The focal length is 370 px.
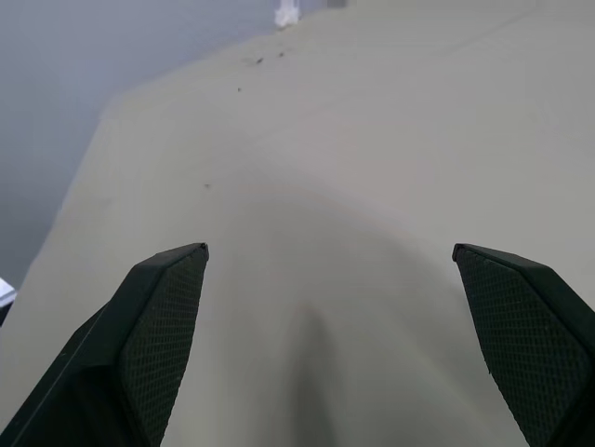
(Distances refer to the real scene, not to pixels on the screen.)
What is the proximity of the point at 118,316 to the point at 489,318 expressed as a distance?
0.078 meters

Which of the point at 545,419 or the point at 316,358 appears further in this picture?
the point at 316,358

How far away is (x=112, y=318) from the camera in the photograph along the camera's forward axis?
0.062 metres

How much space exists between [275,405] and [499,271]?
84mm

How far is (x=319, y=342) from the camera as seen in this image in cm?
13.7

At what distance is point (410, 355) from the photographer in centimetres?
11.2

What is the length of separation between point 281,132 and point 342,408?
0.228 metres

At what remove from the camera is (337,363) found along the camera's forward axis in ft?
0.419

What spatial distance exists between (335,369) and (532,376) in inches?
2.72

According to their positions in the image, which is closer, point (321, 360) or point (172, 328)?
point (172, 328)

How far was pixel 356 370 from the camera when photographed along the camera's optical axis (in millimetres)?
122

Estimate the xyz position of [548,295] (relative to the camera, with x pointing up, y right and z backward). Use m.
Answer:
(-0.013, 0.046, -0.067)

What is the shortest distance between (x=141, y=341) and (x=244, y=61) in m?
0.529

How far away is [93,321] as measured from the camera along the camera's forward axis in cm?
6.3

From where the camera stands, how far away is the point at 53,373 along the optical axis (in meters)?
0.055

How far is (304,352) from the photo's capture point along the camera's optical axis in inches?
5.36

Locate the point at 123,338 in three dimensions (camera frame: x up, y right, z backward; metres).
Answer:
(-0.018, -0.028, -0.058)

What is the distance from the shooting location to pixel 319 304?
15.0 cm

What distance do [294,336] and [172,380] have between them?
7.3 centimetres

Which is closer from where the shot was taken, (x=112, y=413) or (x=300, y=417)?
(x=112, y=413)

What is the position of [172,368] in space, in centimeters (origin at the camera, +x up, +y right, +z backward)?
(-2.9, -2.5, -7.4)
